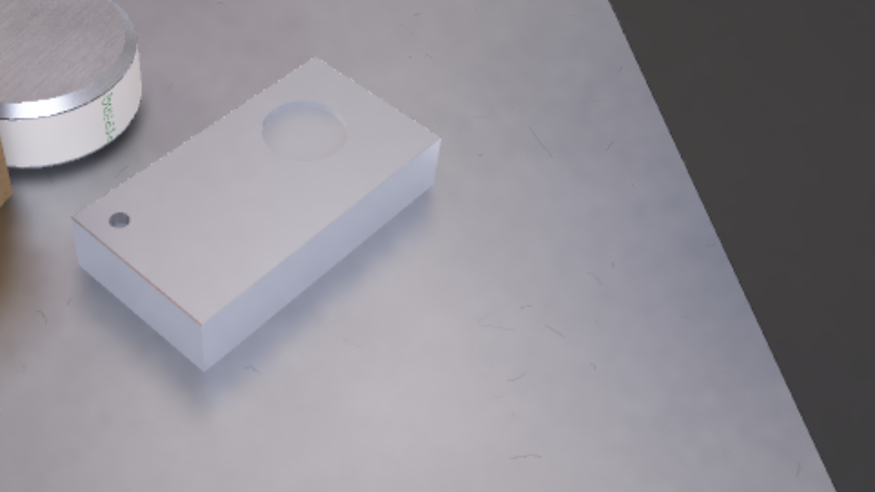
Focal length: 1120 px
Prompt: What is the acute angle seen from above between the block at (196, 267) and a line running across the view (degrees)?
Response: about 51 degrees

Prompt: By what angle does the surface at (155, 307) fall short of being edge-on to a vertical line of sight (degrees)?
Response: about 0 degrees

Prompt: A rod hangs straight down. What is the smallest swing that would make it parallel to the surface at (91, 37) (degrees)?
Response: about 90 degrees

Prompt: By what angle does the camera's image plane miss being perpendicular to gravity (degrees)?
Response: about 41 degrees

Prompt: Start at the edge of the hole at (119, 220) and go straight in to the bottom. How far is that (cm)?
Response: about 0.6 cm

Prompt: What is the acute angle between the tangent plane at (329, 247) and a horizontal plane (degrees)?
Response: about 90 degrees

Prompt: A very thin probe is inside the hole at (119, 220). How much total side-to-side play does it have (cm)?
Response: about 0.7 cm

